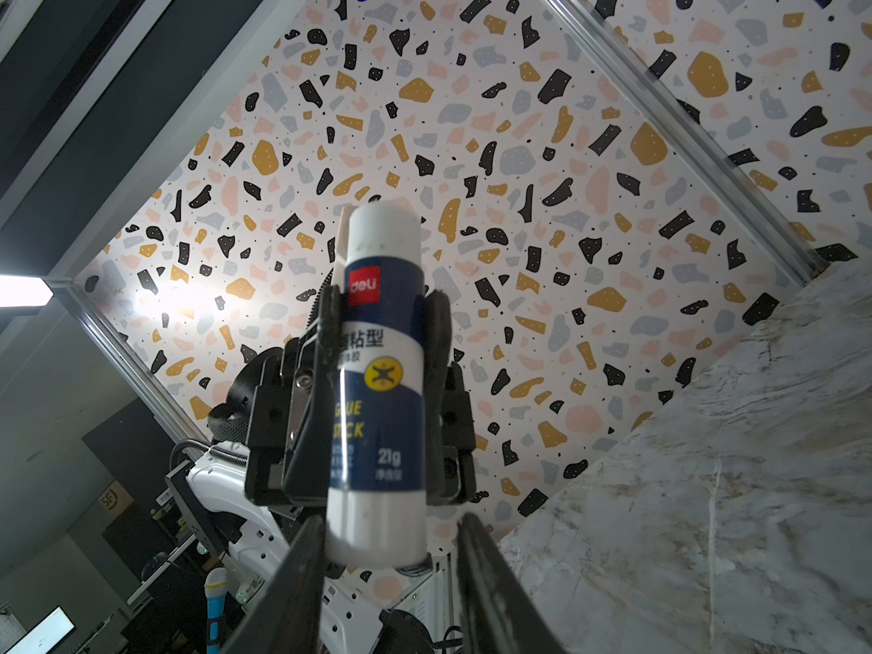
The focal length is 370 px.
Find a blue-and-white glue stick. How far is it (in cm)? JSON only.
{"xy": [376, 494], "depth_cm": 8.6}
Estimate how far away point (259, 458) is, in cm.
16.1
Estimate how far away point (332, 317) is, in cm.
9.6
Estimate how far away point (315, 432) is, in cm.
11.8
